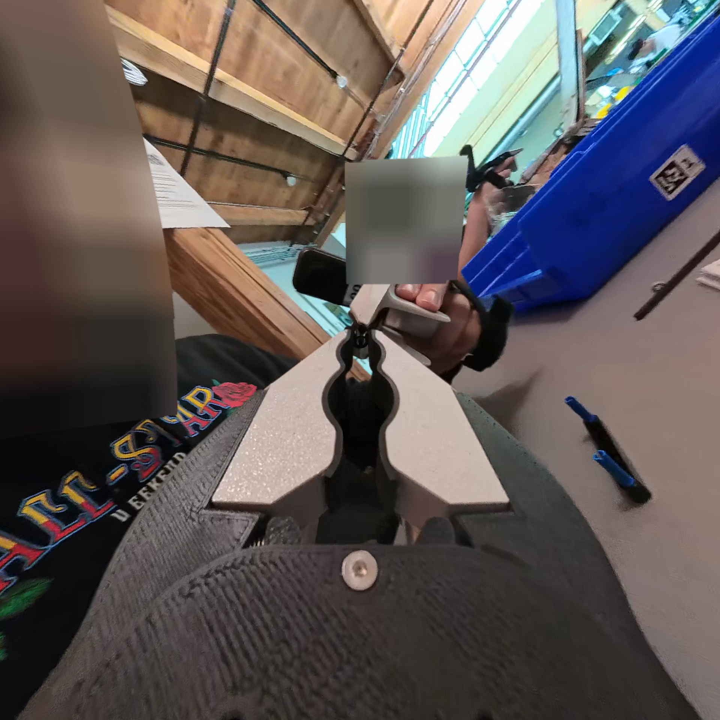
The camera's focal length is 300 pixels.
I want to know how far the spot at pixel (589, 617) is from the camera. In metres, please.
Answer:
about 0.048 metres
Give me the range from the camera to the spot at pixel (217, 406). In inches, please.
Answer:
about 12.4 inches
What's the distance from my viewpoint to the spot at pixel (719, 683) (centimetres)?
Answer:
about 7.5 centimetres
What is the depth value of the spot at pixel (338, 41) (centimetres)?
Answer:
about 327.9 centimetres
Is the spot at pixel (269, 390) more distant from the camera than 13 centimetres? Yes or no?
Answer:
no
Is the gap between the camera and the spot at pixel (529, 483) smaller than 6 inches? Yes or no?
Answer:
yes
